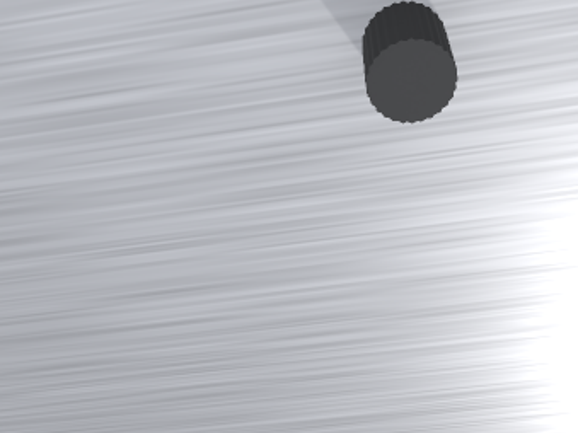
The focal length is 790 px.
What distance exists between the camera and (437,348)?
218 millimetres

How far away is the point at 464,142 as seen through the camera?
0.179 metres

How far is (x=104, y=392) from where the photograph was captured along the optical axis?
0.766ft

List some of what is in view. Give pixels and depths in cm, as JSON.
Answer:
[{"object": "cap", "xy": [408, 63], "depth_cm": 15.0}]

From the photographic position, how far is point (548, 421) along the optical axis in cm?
23.6
